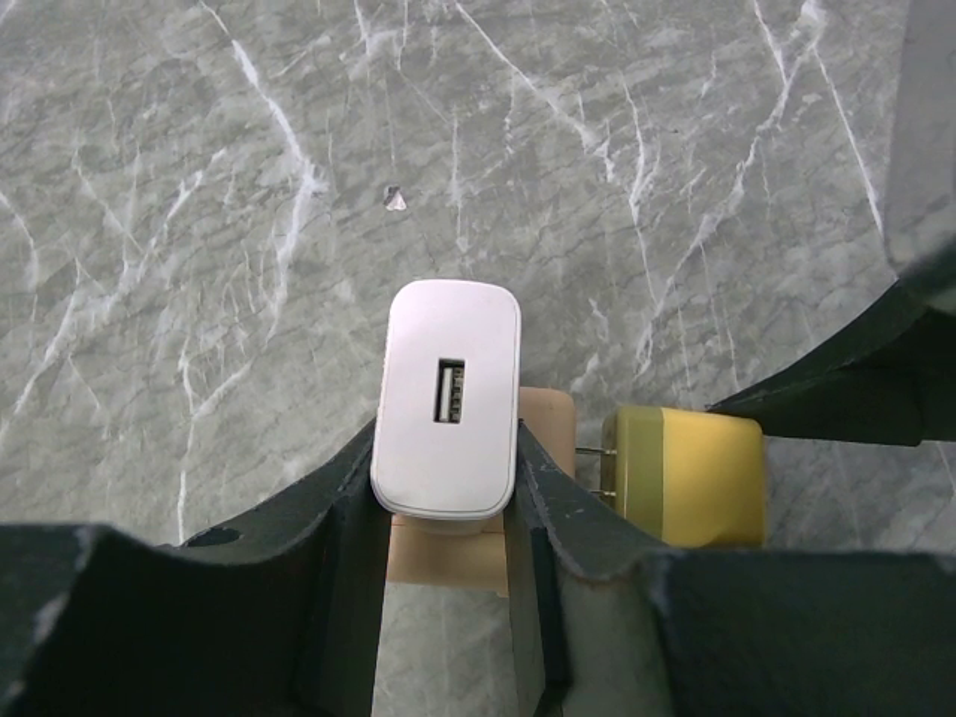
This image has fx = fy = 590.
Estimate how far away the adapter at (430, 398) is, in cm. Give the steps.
Actual span: about 2.7 cm
Edge pixels: (381, 394), (518, 405)
Span in the image = sqrt((518 - 381)^2 + (405 - 394)^2) = 137 px
Distance from the camera = focal length * actual span / span in the image = 590 * 2.7 / 137 = 11.6 cm
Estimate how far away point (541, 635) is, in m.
0.030
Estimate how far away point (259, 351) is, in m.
0.236
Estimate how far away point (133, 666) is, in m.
0.029
